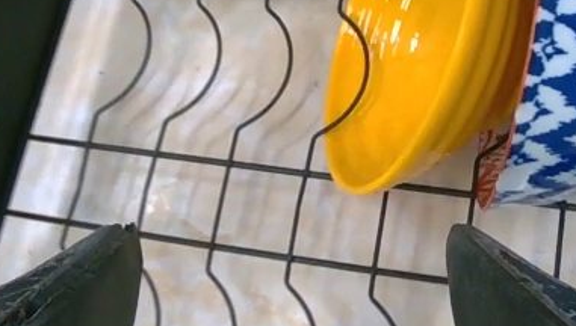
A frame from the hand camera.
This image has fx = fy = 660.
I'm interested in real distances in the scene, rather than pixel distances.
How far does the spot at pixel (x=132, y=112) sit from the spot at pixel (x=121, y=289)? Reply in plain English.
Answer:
Approximately 18.5 centimeters.
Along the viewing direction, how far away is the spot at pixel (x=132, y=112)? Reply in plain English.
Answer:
It's roughly 31.1 centimeters from the lens.
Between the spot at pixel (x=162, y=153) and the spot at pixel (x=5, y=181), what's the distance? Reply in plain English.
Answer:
I'd say 7.4 centimeters.
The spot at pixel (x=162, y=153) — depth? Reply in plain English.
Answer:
30.1 centimeters from the camera.
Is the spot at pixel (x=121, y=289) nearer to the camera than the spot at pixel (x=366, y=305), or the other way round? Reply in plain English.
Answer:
That's the spot at pixel (x=121, y=289).
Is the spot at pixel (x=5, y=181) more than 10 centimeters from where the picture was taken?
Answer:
Yep.
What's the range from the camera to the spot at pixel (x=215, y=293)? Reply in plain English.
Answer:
28.3 centimeters or so.
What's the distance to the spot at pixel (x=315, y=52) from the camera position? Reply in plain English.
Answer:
Around 30.2 centimeters.
